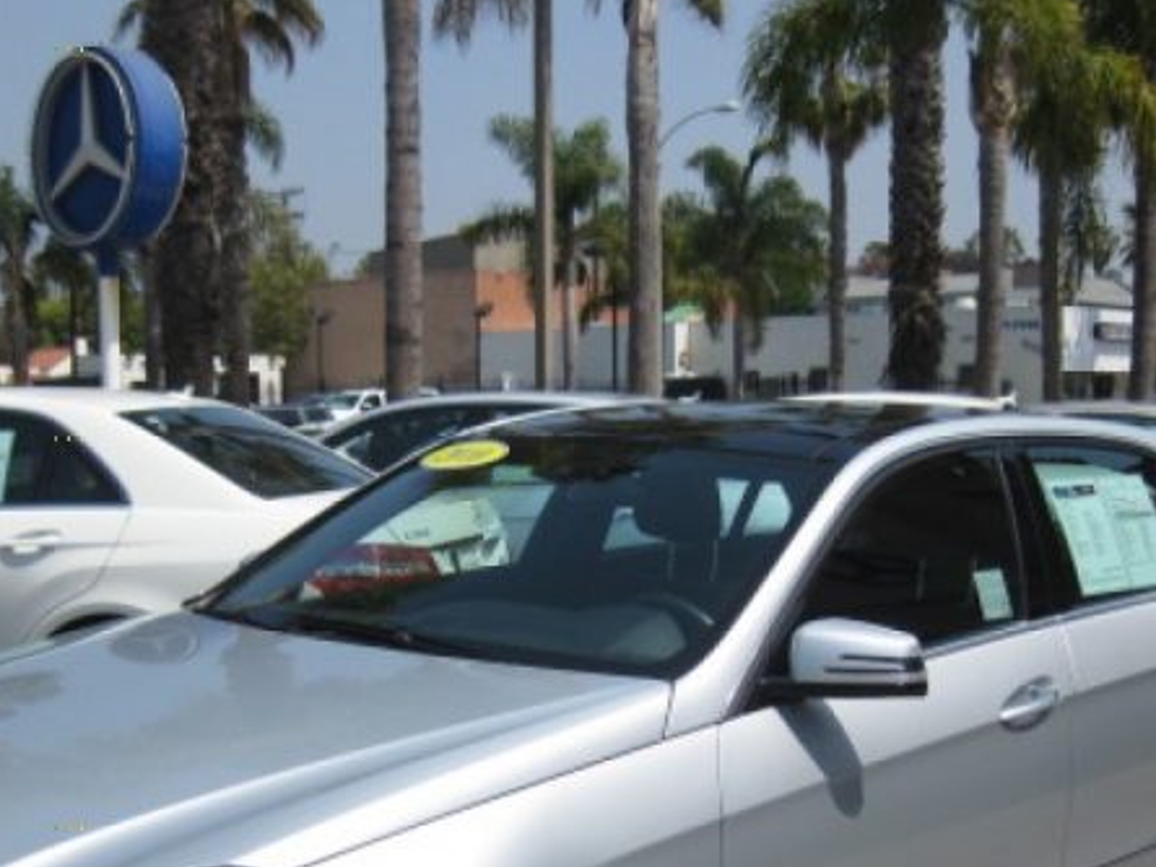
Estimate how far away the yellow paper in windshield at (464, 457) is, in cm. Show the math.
Opposite edges: (420, 461), (509, 449)
Actual size ≈ 23.2 cm
Size in pixels = sqrt((509 - 420)^2 + (461 - 449)^2) = 90 px
Focal length ≈ 2040 px
Depth = focal length * actual size / size in pixels = 2040 * 23.2 / 90 = 525.9 cm
